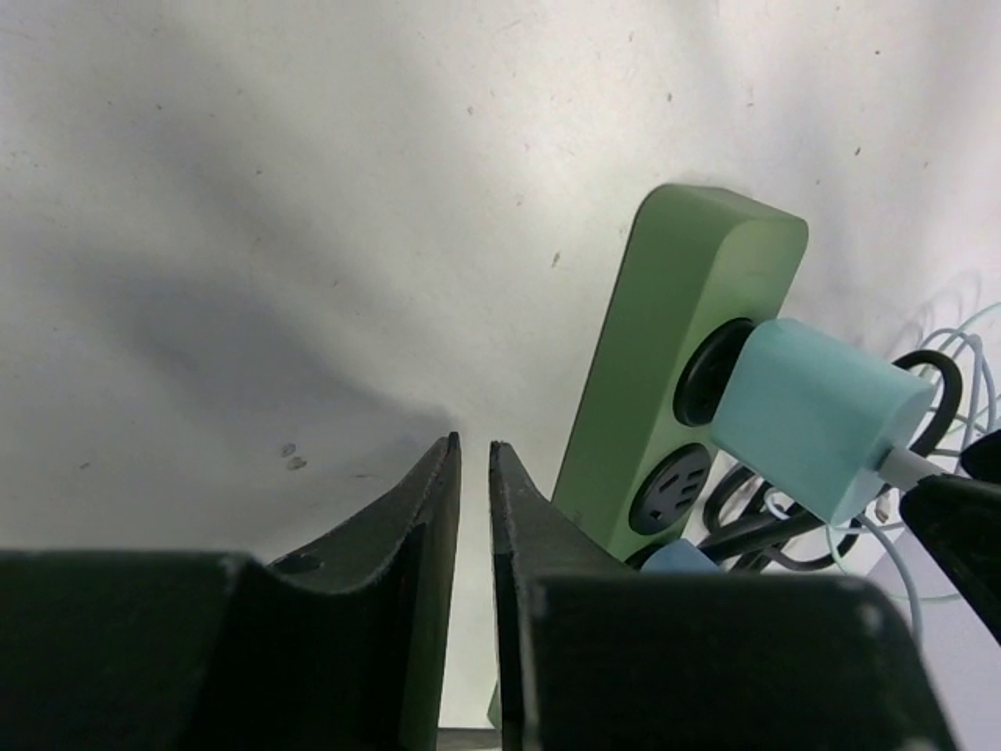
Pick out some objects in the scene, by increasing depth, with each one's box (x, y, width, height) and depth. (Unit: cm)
1. light blue plug adapter: [710, 319, 225, 205], 15.8 cm
2. green power strip: [552, 185, 255, 375], 16.0 cm

